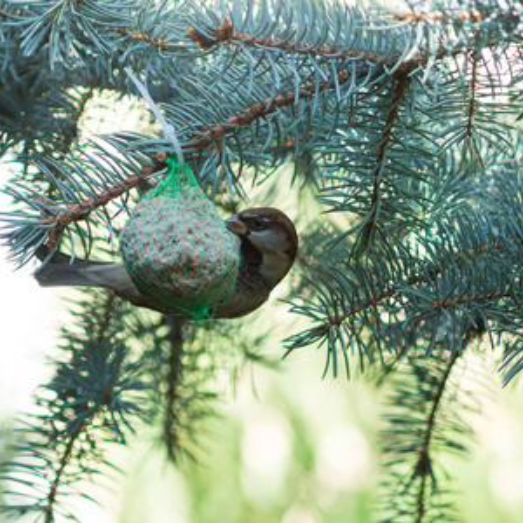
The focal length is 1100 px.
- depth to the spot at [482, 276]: 0.513 m
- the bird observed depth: 0.590 m
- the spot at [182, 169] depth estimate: 0.487 m
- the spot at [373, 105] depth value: 0.496 m
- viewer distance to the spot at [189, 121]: 0.490 m
